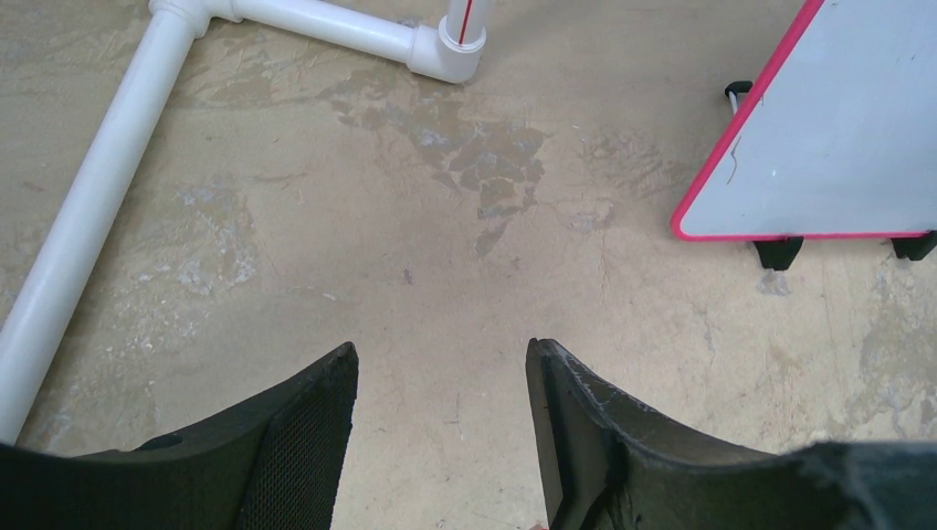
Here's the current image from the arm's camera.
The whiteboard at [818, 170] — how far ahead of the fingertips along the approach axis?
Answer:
182mm
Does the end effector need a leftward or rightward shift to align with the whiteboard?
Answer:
Right
